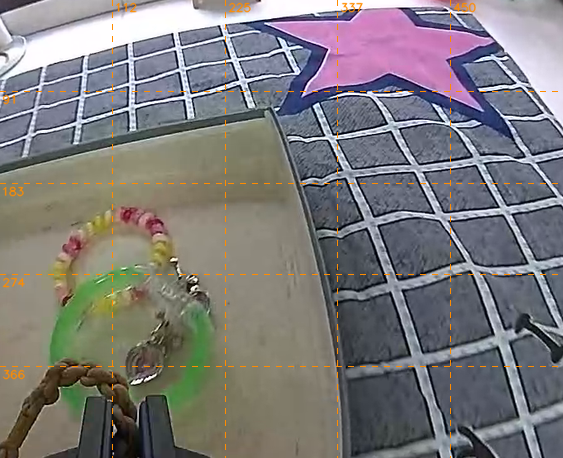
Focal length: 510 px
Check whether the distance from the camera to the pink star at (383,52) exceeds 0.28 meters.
Yes

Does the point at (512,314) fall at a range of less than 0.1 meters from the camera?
No

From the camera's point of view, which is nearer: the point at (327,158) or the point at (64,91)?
point at (327,158)

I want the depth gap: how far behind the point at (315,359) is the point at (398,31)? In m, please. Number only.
0.190

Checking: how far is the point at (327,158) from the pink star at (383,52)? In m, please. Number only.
0.141

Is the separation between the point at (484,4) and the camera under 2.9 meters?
Yes

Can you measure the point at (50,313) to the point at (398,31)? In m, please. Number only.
0.356

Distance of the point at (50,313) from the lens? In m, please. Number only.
0.244

